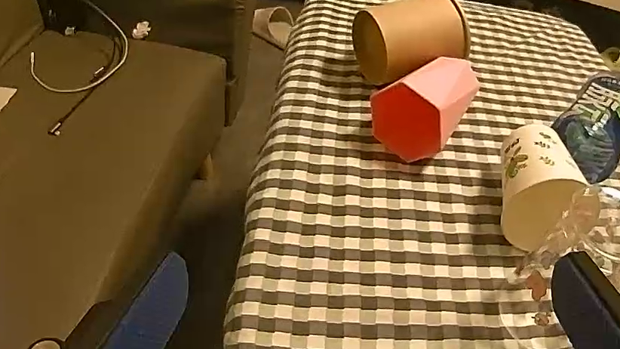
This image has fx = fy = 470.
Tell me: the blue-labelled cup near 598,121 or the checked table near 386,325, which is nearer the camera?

The checked table, by the look of it.

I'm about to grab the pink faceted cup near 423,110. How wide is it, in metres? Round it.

0.06 metres or so.

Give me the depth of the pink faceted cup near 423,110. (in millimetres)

Its depth is about 345 millimetres.

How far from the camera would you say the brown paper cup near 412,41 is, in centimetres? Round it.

I'd say 41 centimetres.

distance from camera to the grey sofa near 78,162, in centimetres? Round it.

Estimated at 58 centimetres.

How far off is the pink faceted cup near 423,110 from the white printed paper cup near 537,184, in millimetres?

approx 103 millimetres

